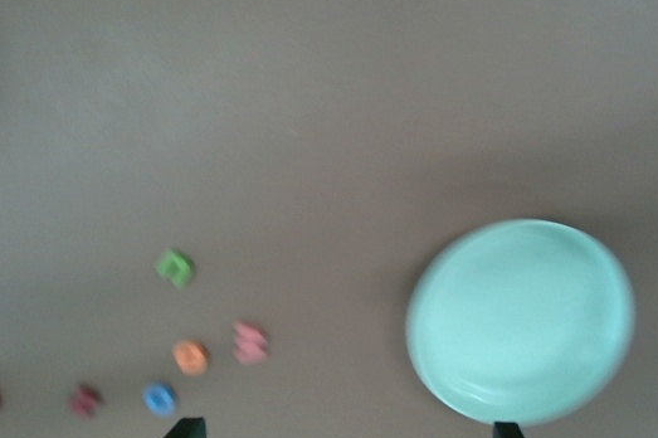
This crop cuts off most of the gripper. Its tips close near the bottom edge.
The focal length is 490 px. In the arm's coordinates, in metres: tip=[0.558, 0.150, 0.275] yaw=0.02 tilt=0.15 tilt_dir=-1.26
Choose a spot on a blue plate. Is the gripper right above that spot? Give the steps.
Blue plate: pixel (521, 315)
Spot straight below the gripper: (355, 241)
Gap right in the picture ≈ 0.152 m
Gap up in the picture ≈ -0.072 m
Picture right, in the arm's axes = (cos(yaw), sin(yaw)) = (cos(0.02), sin(0.02)) = (1.000, 0.020)
Picture up, in the arm's axes = (-sin(yaw), cos(yaw)) = (-0.020, 1.000)
Move = gap right × picture right + gap up × picture up = 0.152 × (1.000, 0.020) + (-0.072) × (-0.020, 1.000) = (0.153, -0.069) m
Goal = tip + move = (0.558, 0.150) + (0.153, -0.069) = (0.711, 0.081) m
Length of the move = √(0.153² + (-0.069)²) = 0.168 m
Lined up (within 0.02 m)? 0.168 ≥ 0.02, so no
